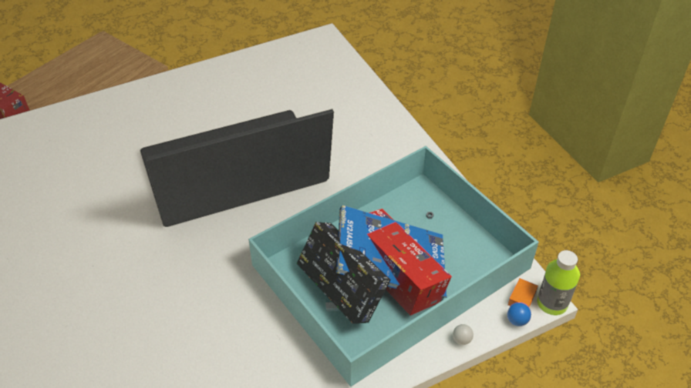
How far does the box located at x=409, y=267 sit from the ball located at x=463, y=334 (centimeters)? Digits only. 14
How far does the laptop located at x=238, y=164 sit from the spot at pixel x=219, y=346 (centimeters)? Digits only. 32
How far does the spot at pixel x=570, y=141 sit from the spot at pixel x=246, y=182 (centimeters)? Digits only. 158
